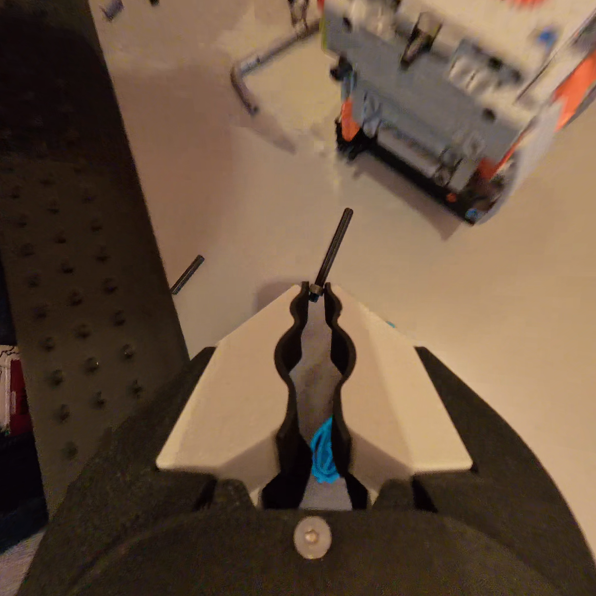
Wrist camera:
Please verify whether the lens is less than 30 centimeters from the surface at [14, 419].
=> yep
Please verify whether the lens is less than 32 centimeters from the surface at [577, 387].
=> yep
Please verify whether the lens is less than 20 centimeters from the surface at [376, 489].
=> yep
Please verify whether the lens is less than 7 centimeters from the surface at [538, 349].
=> nope
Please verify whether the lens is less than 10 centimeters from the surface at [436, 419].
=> yep
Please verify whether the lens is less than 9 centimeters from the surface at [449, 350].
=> nope
